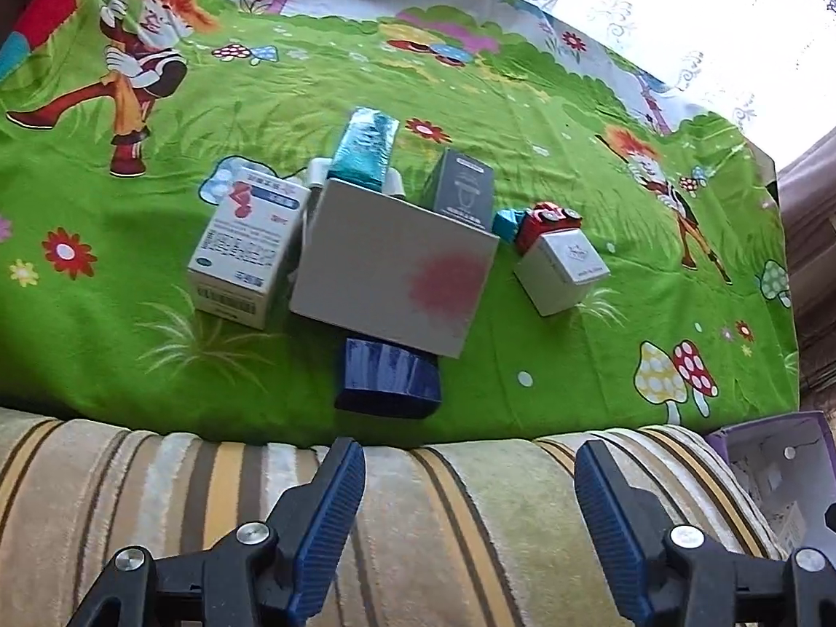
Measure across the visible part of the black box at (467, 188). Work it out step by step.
Real size ≈ 4.2 cm
Endpoints: (431, 176), (493, 198)
Apparent size = sqrt((493 - 431)^2 + (198 - 176)^2) = 66 px
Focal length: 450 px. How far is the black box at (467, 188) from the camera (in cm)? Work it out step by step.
Distance = focal length * real size / apparent size = 450 * 4.2 / 66 = 28.6 cm
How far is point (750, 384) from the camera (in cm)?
39.5
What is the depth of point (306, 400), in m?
0.207
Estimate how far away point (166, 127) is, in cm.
24.1
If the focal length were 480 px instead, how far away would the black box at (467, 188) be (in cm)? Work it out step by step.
Distance = focal length * real size / apparent size = 480 * 4.2 / 66 = 30.5 cm
